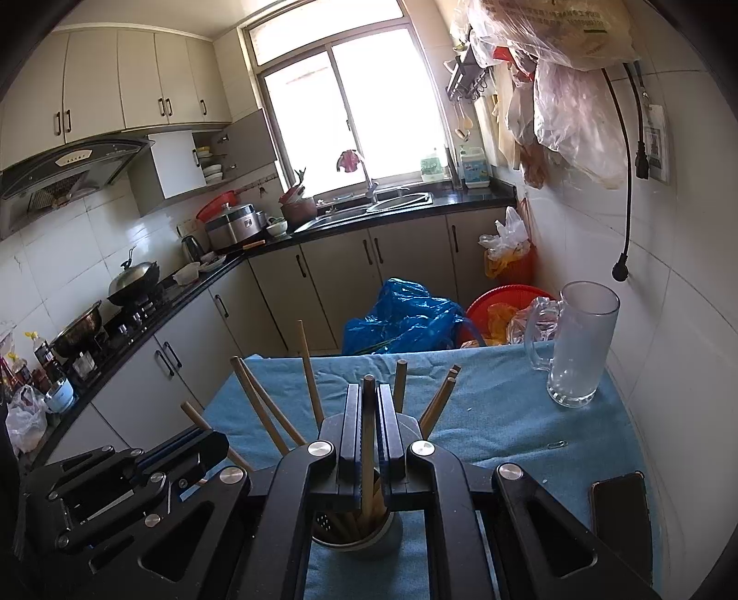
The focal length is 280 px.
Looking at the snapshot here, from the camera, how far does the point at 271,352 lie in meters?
1.66

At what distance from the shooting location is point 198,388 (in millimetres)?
1079

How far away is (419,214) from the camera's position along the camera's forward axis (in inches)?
46.87

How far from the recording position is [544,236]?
0.81 meters

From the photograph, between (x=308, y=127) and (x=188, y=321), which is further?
(x=308, y=127)

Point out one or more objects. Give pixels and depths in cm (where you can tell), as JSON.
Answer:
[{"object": "glass mug", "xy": [581, 342]}, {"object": "chopstick holder", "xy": [353, 538], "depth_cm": 17.1}]

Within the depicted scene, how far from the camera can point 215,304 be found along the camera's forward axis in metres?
1.25

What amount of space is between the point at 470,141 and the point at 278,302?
1.45 meters

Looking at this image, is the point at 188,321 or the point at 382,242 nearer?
the point at 188,321

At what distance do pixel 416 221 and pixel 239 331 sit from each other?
104.6cm

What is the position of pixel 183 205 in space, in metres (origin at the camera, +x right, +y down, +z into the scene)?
(-1.260, -0.793, 1.570)

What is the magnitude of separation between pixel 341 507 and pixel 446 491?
0.094ft

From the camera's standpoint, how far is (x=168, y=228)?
146.3 cm

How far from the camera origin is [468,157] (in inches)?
52.21

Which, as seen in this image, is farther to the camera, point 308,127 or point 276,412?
point 308,127

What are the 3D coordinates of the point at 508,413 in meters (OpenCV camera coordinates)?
(0.192, 0.125, 0.326)

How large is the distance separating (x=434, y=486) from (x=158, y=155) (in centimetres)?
178.5

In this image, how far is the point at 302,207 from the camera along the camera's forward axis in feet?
5.38
